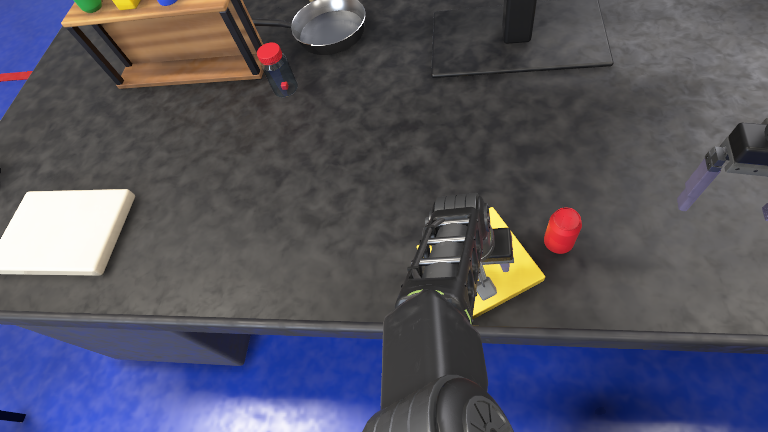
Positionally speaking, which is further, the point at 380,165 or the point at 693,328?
the point at 380,165

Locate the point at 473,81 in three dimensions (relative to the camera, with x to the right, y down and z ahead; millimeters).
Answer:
(227, -342, 1141)

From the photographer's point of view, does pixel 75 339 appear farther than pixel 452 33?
Yes

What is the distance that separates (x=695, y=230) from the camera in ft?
2.81

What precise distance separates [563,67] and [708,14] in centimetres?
39.9

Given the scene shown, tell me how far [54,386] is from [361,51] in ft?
5.70

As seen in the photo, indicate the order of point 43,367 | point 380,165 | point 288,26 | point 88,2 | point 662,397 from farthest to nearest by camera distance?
1. point 43,367
2. point 662,397
3. point 288,26
4. point 88,2
5. point 380,165

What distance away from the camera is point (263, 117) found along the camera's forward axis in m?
1.20

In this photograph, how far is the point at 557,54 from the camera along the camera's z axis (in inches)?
44.17

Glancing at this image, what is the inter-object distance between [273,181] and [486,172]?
1.647ft

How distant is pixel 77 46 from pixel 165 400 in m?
1.28

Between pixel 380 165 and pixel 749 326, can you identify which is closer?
pixel 749 326

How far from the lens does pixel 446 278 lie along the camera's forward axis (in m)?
0.41

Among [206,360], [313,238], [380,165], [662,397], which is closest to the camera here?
[313,238]

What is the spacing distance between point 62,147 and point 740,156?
153.4 centimetres

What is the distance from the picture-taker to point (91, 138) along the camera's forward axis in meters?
1.27

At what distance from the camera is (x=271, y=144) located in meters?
1.15

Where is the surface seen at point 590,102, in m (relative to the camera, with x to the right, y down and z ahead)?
(0.482, -0.265, 1.048)

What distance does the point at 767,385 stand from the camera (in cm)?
137.5

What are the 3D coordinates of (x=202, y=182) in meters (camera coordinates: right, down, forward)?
(-0.452, -0.083, 1.120)

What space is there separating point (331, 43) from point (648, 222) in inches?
35.27

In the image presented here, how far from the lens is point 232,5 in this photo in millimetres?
1174

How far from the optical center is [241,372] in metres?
1.66
